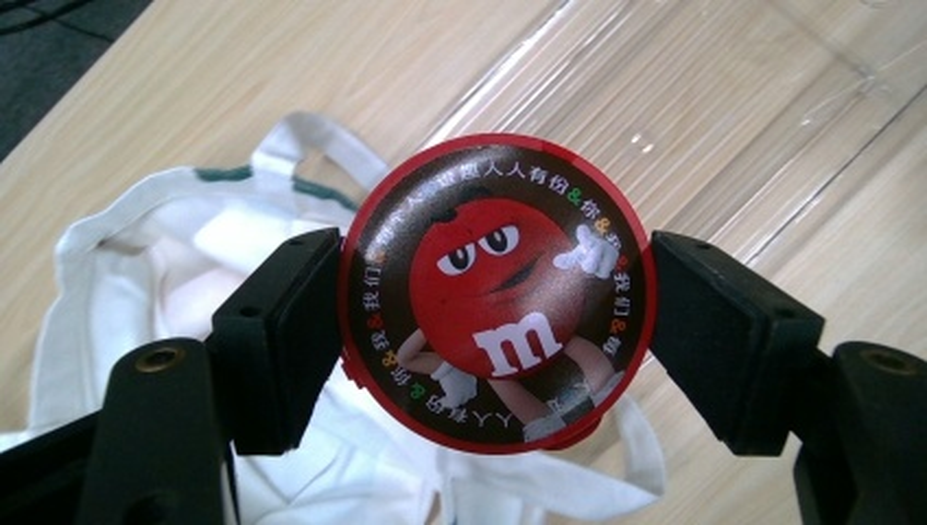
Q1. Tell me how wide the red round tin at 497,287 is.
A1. Roughly 0.06 meters.

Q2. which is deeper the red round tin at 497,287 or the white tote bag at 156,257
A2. The white tote bag.

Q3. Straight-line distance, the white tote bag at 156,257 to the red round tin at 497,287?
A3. Roughly 0.32 meters.

